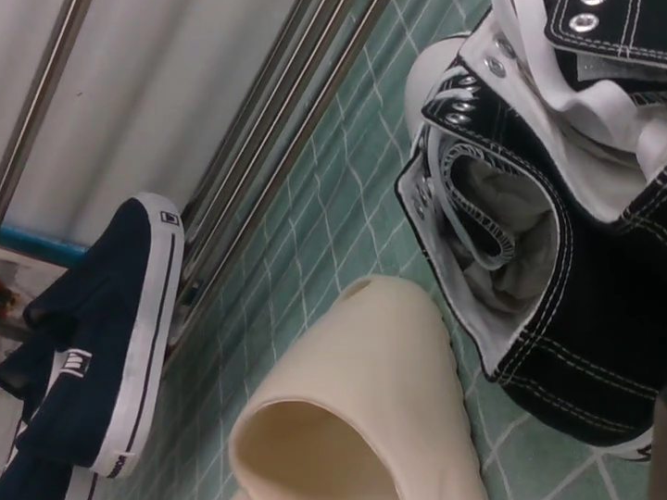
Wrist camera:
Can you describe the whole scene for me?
Several pieces of footwear are gathered on and above a green tiled floor. There are black canvas high-tops with white stitching on the right, a beige slip-on at the bottom, and navy shoes with white soles on the left. Metal bars run diagonally past a pale panel in the upper left.
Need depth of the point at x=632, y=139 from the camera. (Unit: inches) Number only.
9.6
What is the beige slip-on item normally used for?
Wearing on the foot
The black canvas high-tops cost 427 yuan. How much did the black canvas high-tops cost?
427 yuan
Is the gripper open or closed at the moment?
I can't tell, because the gripper's jaws aren't clearly visible in this photo.
